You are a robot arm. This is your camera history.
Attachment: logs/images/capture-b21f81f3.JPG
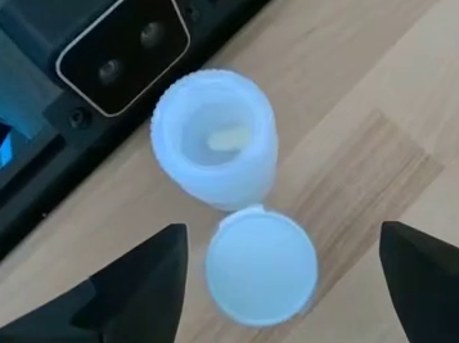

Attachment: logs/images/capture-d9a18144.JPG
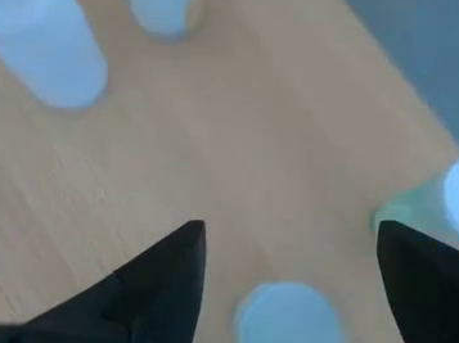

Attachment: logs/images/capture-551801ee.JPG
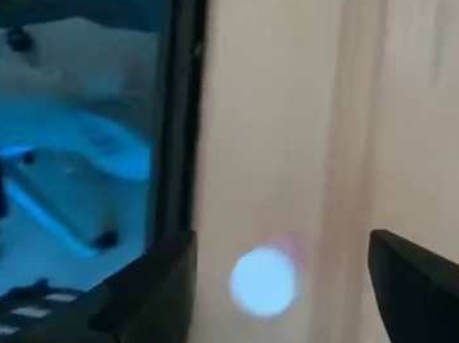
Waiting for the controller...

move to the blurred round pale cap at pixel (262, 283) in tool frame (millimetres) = left 7, then down 46, then forward 46
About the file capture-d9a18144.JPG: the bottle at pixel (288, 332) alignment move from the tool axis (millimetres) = left 1, then down 21
